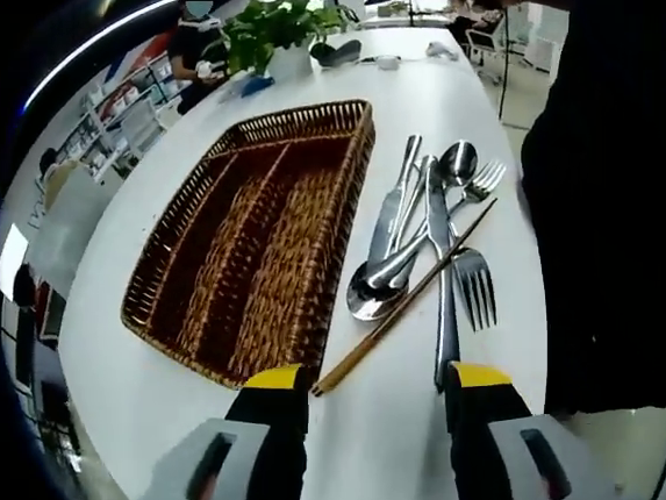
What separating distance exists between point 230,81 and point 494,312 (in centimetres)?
144.5

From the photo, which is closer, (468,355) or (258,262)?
(468,355)

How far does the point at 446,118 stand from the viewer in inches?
12.27

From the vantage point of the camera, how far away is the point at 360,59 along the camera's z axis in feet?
1.968

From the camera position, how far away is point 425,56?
0.551 m

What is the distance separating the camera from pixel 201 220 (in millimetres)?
260

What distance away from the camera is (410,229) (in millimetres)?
217

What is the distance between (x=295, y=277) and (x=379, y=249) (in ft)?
0.257

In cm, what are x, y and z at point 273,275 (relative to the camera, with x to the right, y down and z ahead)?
(-5.6, 2.3, 22.6)

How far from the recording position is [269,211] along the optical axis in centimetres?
25.1

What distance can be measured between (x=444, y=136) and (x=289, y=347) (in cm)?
31.3

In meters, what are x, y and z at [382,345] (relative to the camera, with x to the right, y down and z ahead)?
(0.036, 0.071, 0.169)

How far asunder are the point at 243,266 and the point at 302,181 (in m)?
0.128

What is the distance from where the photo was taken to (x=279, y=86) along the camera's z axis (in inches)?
23.90

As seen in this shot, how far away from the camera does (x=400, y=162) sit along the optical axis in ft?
0.895

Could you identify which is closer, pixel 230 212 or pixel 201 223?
pixel 201 223

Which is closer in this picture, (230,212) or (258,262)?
(258,262)
